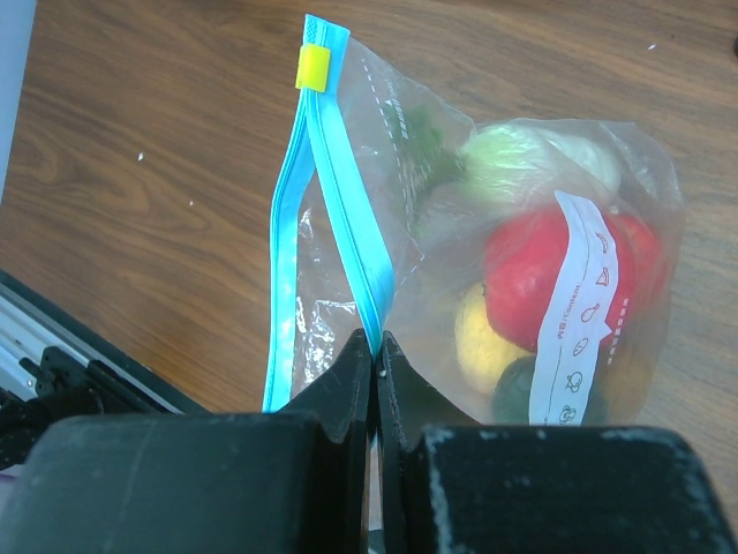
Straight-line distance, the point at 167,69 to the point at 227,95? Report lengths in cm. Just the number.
8.5
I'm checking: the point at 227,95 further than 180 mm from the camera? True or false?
true
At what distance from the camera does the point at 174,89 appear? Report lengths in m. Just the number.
0.461
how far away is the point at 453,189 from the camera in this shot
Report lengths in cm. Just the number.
31.5
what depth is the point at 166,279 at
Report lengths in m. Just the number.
0.484
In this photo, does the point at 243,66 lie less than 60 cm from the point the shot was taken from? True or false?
true
